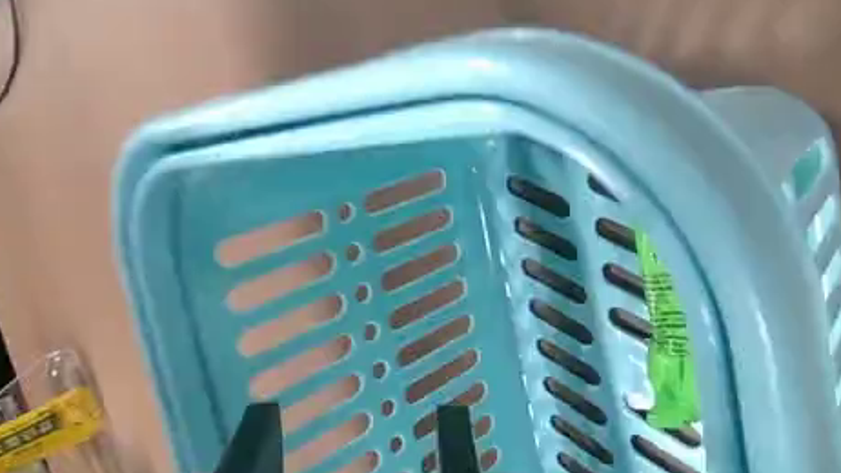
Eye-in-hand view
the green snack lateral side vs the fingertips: Right.
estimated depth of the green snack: 279 mm.
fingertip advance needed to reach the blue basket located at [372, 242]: 170 mm.
